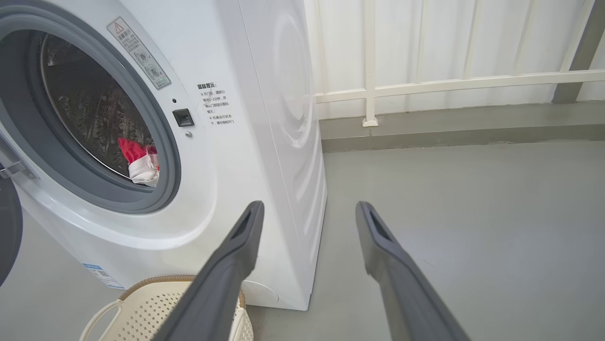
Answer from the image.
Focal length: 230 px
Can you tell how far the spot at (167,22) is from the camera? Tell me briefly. Depth: 21.5 cm.
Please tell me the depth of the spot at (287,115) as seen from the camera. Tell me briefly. Roughly 39.3 cm.
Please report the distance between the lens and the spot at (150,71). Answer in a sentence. The depth is 26.8 cm.
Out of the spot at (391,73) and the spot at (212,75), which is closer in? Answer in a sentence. The spot at (212,75) is nearer the lens.
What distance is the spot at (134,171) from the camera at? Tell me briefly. Maybe 48.2 cm.
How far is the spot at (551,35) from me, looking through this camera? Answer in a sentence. That's 86.3 cm.
